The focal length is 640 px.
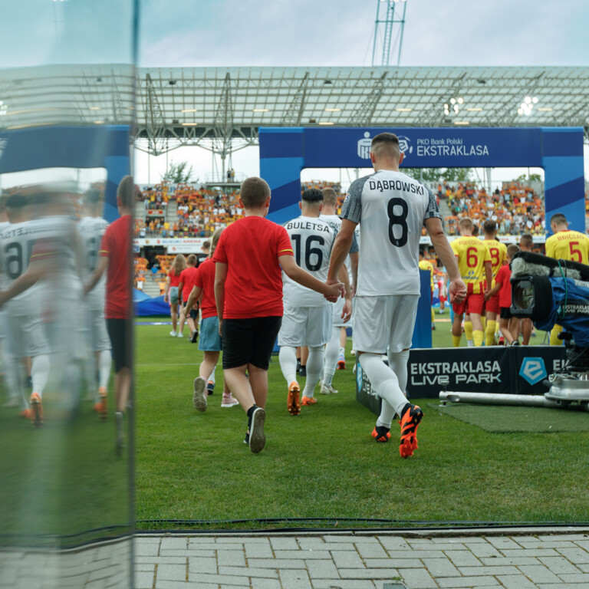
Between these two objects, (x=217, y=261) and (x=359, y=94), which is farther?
(x=359, y=94)

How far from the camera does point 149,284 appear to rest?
32.8 m

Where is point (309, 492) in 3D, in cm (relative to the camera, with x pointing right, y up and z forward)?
(7, -97, 311)

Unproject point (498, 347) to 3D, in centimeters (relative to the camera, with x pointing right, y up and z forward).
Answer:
(188, -49, 589)

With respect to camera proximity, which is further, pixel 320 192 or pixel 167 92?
pixel 167 92

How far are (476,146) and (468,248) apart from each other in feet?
8.40

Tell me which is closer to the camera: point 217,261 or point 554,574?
point 554,574

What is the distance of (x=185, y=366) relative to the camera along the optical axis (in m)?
8.98

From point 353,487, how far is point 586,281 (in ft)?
9.46

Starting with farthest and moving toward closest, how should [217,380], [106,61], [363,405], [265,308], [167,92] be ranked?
1. [167,92]
2. [217,380]
3. [363,405]
4. [265,308]
5. [106,61]

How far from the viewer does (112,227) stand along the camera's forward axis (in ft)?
2.33

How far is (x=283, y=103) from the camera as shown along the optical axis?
37156mm

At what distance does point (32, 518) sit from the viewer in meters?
0.68

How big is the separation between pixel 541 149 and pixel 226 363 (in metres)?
8.64

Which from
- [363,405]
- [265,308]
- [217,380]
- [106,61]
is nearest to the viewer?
[106,61]

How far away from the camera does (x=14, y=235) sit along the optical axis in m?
0.61

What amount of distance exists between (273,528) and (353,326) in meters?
1.92

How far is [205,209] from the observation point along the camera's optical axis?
37.2 metres

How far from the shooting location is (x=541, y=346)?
589 centimetres

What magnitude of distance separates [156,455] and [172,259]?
97.7ft

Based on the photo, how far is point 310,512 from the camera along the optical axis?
2805mm

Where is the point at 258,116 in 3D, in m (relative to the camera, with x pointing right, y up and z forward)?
(-2.17, 10.80, 38.78)

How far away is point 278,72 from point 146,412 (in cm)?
3092
